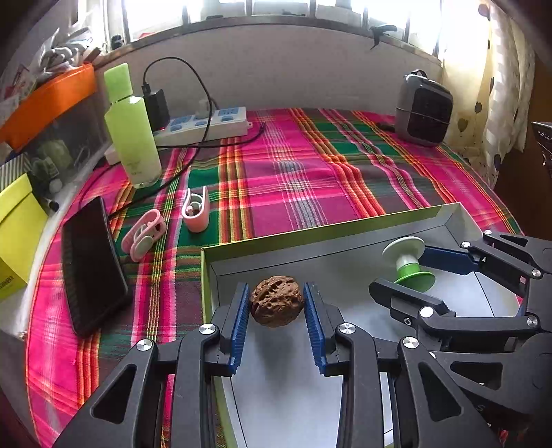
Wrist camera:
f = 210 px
Which way should a wrist camera swing, right or left, to re-center its view from the walnut to the pink clip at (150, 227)? Answer: left
Suppose a light puff of air blows the phone slightly toward the camera's left. Do the phone and the walnut end up closer together or further apart? Answer: further apart
Sweeping your gaze up the frame from its lower edge, which would you notice first, the pink clip or the walnut? Answer: the walnut
